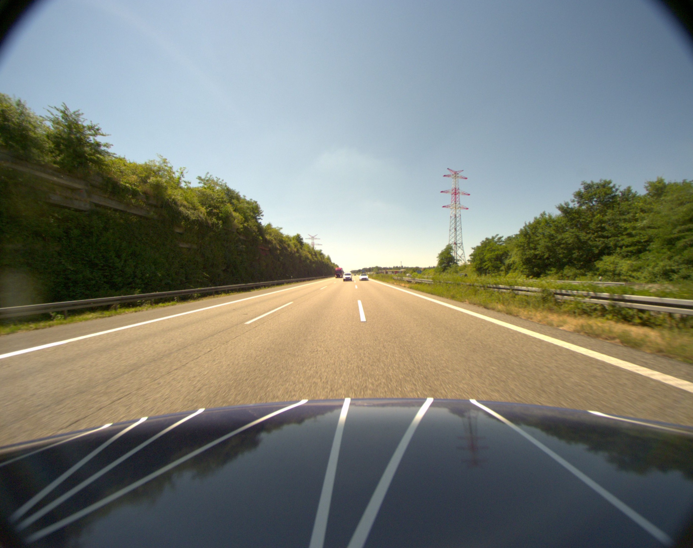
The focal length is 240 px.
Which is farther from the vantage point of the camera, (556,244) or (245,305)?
(556,244)

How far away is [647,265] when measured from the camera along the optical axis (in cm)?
2418

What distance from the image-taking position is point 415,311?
33.0ft

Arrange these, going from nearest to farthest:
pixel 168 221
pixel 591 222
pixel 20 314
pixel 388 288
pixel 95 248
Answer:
pixel 20 314 < pixel 95 248 < pixel 168 221 < pixel 388 288 < pixel 591 222

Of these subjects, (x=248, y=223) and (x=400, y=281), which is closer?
(x=400, y=281)

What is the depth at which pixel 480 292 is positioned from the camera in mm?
12822

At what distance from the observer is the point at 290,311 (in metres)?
11.1

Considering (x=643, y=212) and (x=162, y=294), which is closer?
(x=162, y=294)

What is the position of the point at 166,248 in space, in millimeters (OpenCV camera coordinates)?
(-13799, -2126, 18550)

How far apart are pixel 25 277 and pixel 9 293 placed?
82cm

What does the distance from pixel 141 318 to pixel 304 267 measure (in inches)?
2324

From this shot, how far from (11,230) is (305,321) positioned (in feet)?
43.4

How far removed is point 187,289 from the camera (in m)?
18.9

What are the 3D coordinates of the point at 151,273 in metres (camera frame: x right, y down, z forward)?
(-12.93, -0.23, 16.06)

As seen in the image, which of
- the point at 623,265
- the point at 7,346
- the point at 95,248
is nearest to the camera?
the point at 7,346

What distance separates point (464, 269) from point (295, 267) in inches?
2003

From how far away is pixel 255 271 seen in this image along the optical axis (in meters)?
33.5

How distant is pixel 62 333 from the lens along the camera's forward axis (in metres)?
7.81

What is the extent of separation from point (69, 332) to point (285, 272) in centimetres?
3970

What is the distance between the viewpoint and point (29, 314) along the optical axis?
8157 millimetres

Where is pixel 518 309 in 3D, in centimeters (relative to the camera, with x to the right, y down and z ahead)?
(595, 113, 849)

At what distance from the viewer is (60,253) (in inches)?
469

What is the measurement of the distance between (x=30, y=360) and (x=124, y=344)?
59.2 inches
